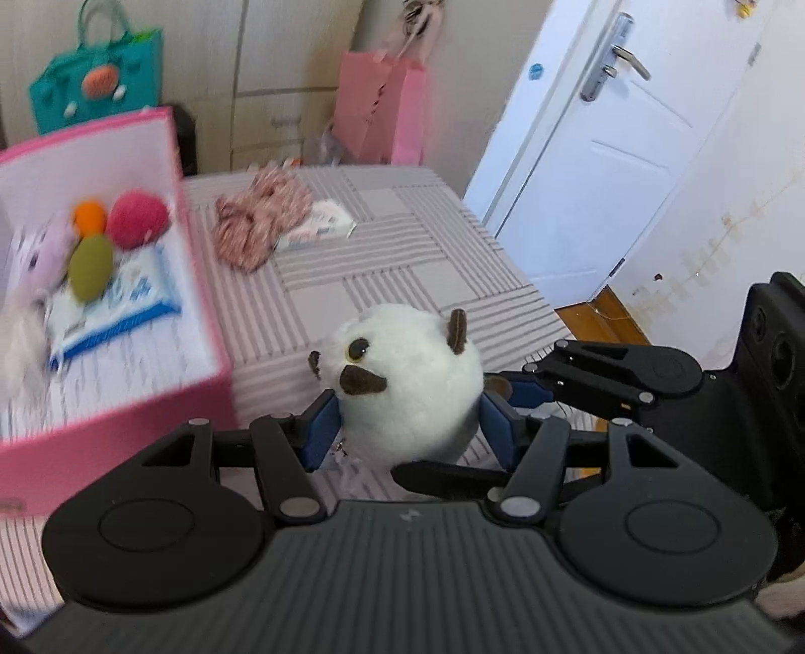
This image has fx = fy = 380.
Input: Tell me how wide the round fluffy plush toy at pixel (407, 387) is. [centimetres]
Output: I'd put it at 6.1 centimetres.
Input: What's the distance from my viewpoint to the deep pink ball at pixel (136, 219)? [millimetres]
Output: Estimated at 265 millimetres.
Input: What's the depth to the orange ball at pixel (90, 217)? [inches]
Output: It's about 9.6 inches away.
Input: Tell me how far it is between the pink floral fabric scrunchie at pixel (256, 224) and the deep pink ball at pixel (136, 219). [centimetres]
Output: My estimate is 12.0 centimetres.
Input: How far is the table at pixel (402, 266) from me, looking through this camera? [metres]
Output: Maybe 0.373 metres.
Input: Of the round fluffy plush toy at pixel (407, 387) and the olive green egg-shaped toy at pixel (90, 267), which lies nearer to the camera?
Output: The round fluffy plush toy, by the look of it.
